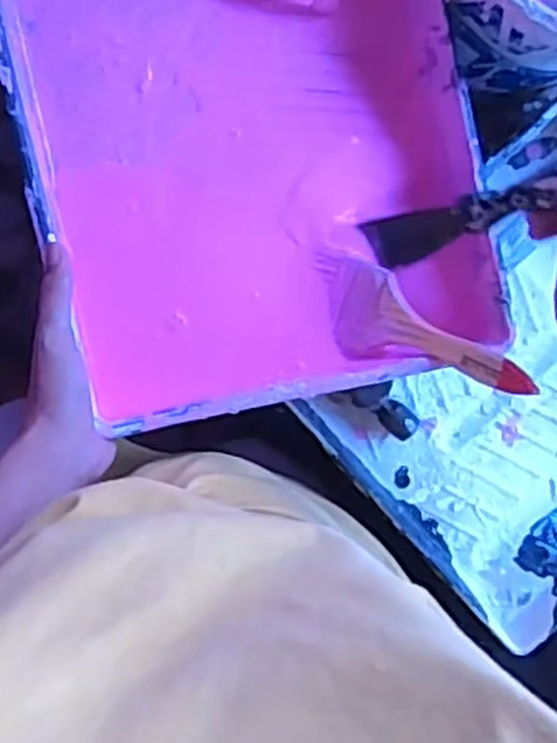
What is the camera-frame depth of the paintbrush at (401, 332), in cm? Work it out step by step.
Edge pixels: (326, 255), (524, 396)
Actual span parallel to the image plane ≈ 15.4 cm
Span in the image = √((524 - 326)² + (396 - 255)²) = 243 px
Focal length ≈ 820 px
Distance from the camera = focal length × actual span / span in the image = 820 × 15.4 / 243 = 52.0 cm
